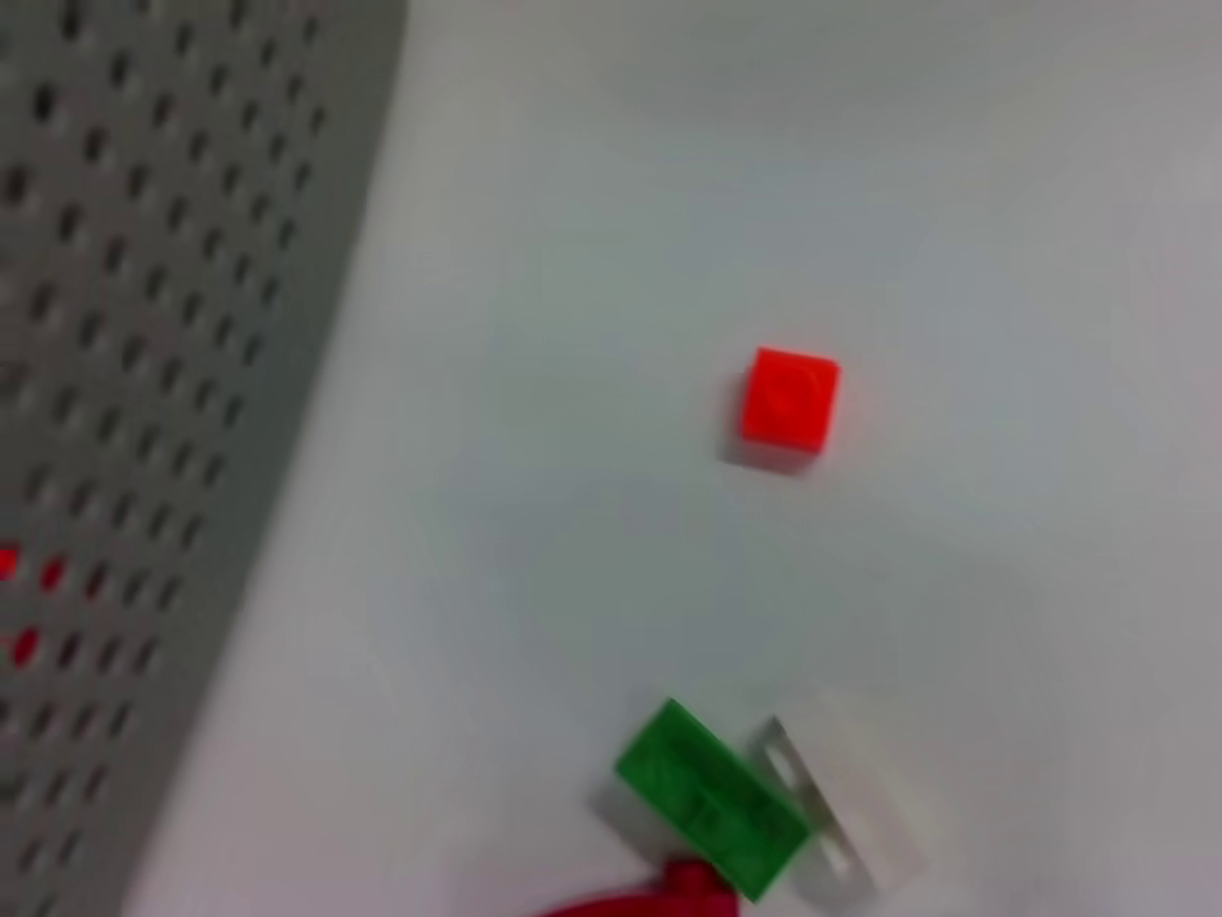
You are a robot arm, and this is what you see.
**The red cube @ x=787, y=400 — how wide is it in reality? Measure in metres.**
0.015

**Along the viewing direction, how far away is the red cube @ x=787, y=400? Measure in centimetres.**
20.9

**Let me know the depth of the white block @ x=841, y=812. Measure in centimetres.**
19.0

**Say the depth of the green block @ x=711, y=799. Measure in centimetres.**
19.6

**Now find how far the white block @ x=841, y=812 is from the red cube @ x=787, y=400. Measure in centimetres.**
7.1

